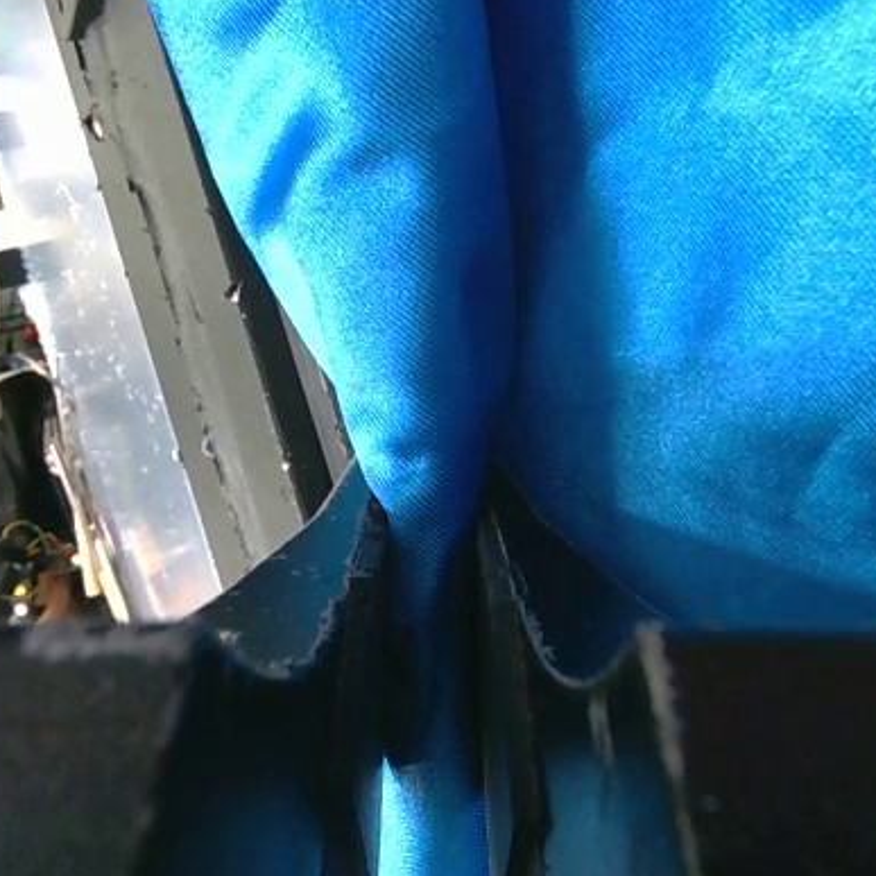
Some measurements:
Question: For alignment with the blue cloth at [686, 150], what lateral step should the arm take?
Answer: right: 27 mm

